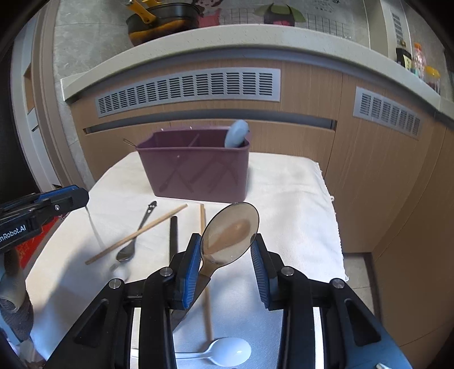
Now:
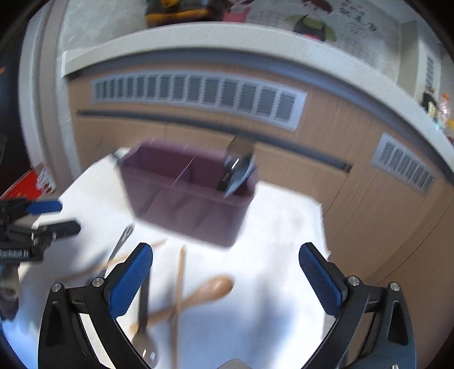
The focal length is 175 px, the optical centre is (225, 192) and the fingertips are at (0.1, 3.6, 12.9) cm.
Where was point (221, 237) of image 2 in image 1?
[232, 193]
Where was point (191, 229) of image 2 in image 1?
[207, 192]
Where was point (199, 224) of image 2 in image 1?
[213, 189]
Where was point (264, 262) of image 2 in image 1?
[274, 206]
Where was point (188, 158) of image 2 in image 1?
[194, 134]
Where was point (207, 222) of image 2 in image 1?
[219, 186]
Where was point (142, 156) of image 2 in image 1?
[155, 141]
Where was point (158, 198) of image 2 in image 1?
[174, 177]
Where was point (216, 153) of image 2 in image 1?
[218, 127]
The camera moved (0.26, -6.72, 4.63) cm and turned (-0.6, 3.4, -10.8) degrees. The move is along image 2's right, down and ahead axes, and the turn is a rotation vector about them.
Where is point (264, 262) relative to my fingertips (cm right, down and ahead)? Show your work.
Match in image 1: (274, 206)
Lens distortion: too large to triangulate
Estimated depth ≈ 23.6 cm
Right of the camera ≈ 5.6 cm
Down from the camera ≈ 10.1 cm
Offset = (right, down, depth) - fingertips = (5.6, 10.1, 23.6) - (0.1, 3.6, 12.9) = (5.5, 6.5, 10.7) cm
Is that point where the fingertips would close? no
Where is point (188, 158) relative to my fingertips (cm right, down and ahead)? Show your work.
Match in image 1: (194, 134)
Lens distortion: too large to triangulate
Estimated depth ≈ 25.1 cm
Right of the camera ≈ -5.5 cm
Down from the camera ≈ -5.1 cm
Offset = (right, down, depth) - fingertips = (-5.5, -5.1, 25.1) - (0.1, 3.6, 12.9) = (-5.6, -8.7, 12.2) cm
Is that point where the fingertips would close? no
